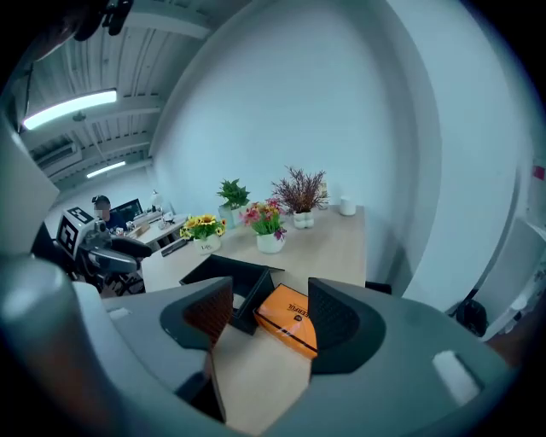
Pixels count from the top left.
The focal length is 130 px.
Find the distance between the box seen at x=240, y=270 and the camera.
~32.5 centimeters
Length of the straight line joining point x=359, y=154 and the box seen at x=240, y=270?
~85.1 centimeters
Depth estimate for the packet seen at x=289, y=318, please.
~18.2 centimeters
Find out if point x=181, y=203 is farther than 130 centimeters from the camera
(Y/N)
Y
